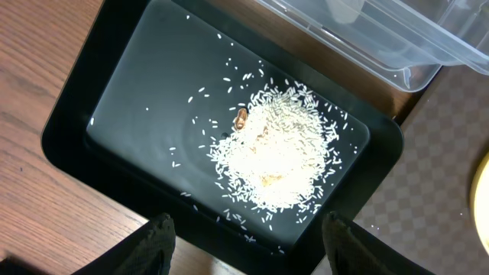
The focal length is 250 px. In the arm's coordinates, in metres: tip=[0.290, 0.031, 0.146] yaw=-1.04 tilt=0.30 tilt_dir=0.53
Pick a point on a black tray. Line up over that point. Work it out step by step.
Black tray: pixel (131, 129)
Spot straight below the gripper: (245, 148)
Offset right in the image ≈ -0.114 m
Offset up in the image ≈ 0.018 m
Image right, in the arm's axes = (cos(yaw), sin(yaw)) = (cos(-1.04), sin(-1.04)) = (0.506, -0.862)
Image up, in the arm's axes = (-sin(yaw), cos(yaw)) = (0.862, 0.506)
Move = offset right * image right + offset up * image up = -0.114 * (0.506, -0.862) + 0.018 * (0.862, 0.506) = (-0.042, 0.107) m
New position = tip + move = (0.290, 0.031) + (-0.042, 0.107) = (0.248, 0.138) m
Distance to move = sqrt((-0.042)^2 + 0.107^2) = 0.115 m
Lined up before moving (within 0.02 m)? 0.115 >= 0.02, so no
